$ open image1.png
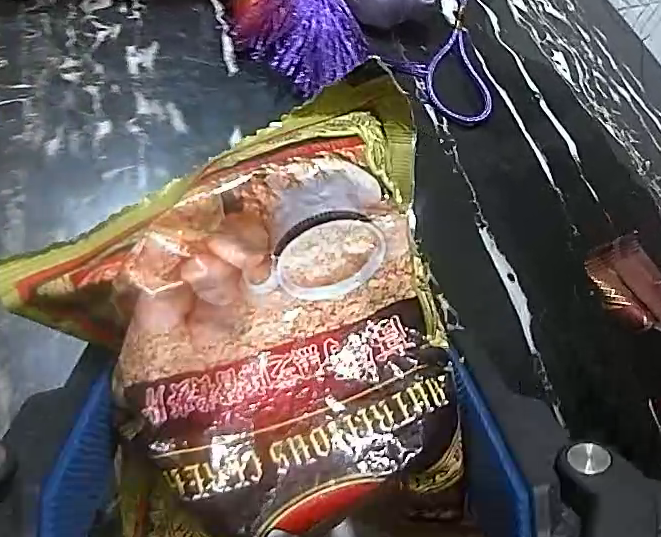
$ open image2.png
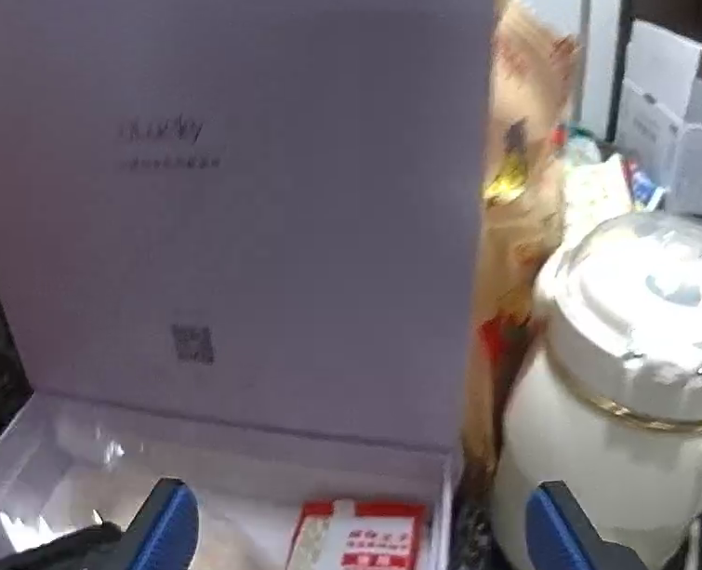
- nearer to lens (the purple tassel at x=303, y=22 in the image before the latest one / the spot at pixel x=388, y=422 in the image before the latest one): spot at pixel x=388, y=422 in the image before the latest one
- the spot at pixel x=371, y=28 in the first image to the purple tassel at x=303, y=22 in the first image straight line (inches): 3
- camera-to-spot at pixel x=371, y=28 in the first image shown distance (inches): 12
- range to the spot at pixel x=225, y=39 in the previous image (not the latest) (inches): 11
